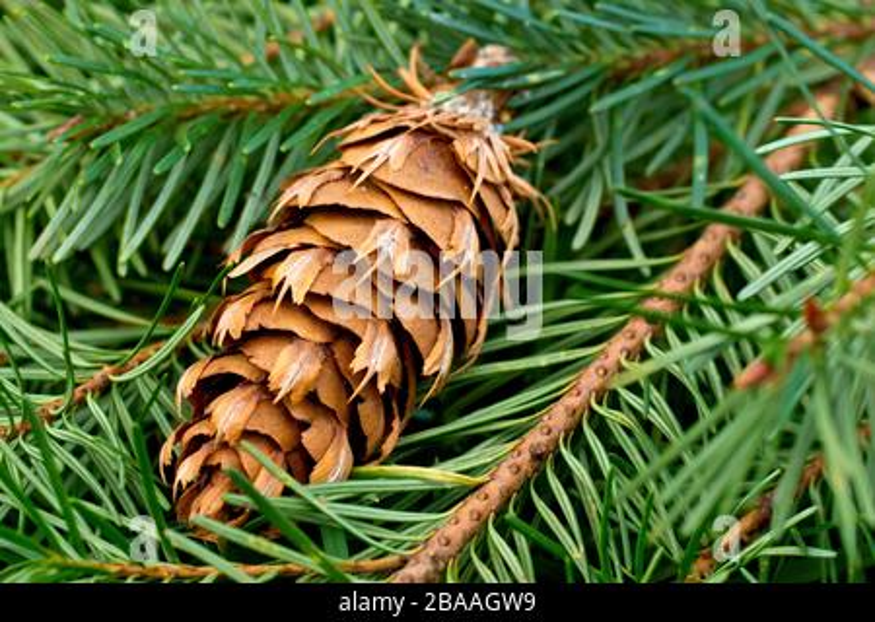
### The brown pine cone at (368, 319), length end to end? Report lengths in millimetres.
71 millimeters.

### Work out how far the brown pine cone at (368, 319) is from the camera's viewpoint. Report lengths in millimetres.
216 millimeters.

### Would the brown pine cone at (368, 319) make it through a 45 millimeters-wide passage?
Yes.

